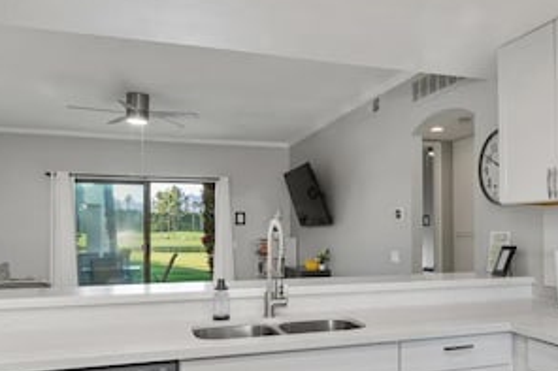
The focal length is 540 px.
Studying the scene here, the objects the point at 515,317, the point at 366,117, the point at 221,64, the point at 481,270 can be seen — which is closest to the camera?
the point at 515,317

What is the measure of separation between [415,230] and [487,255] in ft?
3.31

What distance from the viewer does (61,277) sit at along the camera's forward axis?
7184mm

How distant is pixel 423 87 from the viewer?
4.21 m

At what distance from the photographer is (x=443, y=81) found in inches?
154

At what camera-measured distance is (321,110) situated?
5805 millimetres

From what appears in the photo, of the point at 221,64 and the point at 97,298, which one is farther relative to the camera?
the point at 221,64

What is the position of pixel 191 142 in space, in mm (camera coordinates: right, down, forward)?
(-1143, -565, 7740)

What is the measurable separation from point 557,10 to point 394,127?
7.71 feet

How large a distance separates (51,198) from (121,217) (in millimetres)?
848

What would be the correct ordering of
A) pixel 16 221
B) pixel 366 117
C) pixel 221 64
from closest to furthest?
pixel 221 64 < pixel 366 117 < pixel 16 221

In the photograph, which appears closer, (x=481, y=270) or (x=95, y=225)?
(x=481, y=270)

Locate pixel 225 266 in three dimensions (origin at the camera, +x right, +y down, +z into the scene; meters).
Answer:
(-0.71, 1.16, 7.76)

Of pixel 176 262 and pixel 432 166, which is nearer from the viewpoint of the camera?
pixel 432 166

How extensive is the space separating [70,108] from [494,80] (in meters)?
4.25

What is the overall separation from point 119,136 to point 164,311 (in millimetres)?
5332

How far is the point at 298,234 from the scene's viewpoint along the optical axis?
24.8 feet

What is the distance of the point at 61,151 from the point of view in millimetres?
7378

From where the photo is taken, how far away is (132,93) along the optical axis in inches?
206

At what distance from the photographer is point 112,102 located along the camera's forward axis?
5674 mm

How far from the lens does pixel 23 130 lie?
7255mm

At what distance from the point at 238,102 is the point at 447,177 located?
2.26 metres

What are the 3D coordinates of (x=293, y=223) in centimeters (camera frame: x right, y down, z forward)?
(24, 56, 787)
